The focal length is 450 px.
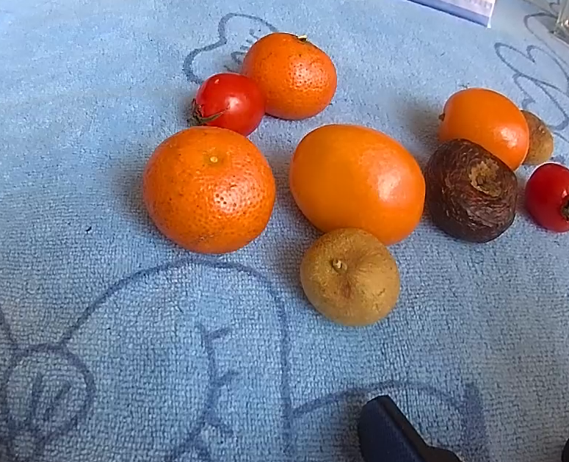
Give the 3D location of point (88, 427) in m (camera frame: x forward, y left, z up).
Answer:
(0.095, 0.046, -0.048)

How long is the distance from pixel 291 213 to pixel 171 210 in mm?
47

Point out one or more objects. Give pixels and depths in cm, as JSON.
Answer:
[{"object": "blue doodle-printed towel", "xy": [105, 306], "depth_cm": 11.9}]

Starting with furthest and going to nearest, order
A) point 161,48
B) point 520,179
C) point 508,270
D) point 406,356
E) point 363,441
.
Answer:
1. point 161,48
2. point 520,179
3. point 508,270
4. point 406,356
5. point 363,441

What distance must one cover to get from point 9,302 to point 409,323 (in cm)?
12.1

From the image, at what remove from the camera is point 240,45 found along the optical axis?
0.22m

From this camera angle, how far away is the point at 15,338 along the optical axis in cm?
10.7

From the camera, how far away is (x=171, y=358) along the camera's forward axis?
0.368 feet

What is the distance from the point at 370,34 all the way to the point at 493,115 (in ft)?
0.38

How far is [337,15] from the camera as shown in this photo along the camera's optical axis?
0.26 m

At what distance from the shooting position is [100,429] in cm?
9.5

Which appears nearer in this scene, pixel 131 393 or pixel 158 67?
pixel 131 393

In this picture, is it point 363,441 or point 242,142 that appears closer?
point 363,441

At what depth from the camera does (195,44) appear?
21.8 cm

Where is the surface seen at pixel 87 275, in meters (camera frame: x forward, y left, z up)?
(0.124, 0.058, -0.013)

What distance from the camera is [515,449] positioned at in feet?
0.36

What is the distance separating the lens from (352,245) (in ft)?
0.40

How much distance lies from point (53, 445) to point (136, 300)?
0.155ft
